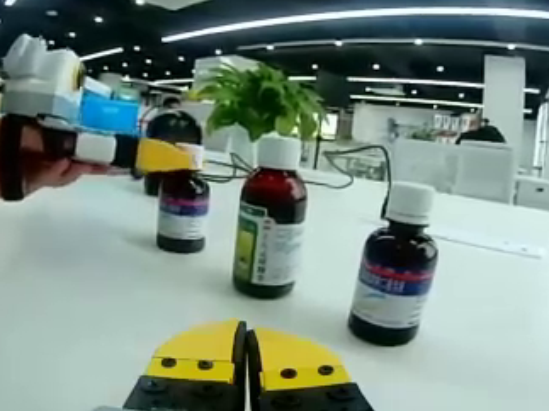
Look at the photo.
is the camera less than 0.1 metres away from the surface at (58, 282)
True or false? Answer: false
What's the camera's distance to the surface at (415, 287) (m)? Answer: That's 0.195 metres.
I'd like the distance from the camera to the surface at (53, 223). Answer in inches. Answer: The camera is 13.2 inches from the surface at (53, 223).
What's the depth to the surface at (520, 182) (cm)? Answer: 234.2 centimetres.
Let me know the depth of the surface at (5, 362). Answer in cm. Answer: It's roughly 12.8 centimetres from the lens.
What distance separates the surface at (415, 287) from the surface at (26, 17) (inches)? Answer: It comes to 259.4 inches.
